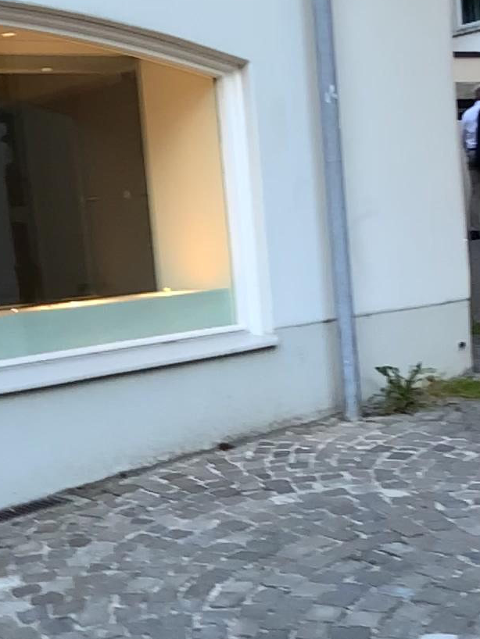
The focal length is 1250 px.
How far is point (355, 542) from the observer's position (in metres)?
3.78

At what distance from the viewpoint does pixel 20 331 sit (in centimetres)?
478

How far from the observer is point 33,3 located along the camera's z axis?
4.55 m

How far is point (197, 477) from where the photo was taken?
4.65 meters

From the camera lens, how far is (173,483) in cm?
460

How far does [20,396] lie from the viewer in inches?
178

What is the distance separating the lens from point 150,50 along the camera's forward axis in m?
4.95
